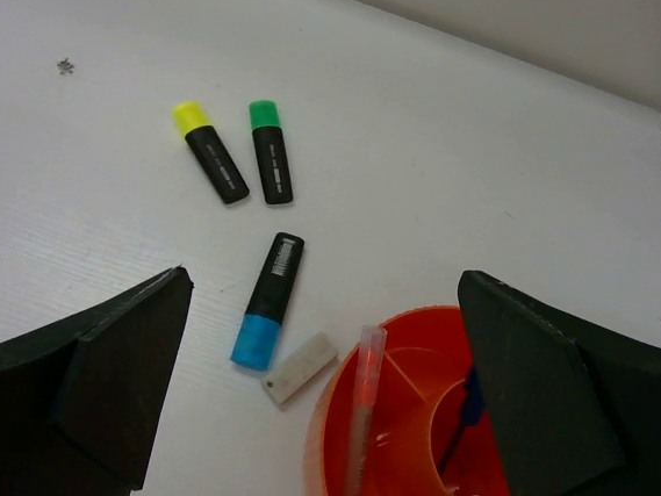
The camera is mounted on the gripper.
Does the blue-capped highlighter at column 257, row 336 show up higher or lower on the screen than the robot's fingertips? Lower
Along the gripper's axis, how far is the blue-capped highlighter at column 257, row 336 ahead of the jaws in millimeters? About 58 millimeters
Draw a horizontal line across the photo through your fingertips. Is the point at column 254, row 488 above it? No
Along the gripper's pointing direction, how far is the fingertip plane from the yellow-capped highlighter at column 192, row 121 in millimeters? About 237 millimeters
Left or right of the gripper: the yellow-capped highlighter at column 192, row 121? Left
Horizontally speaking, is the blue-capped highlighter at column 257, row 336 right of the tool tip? No
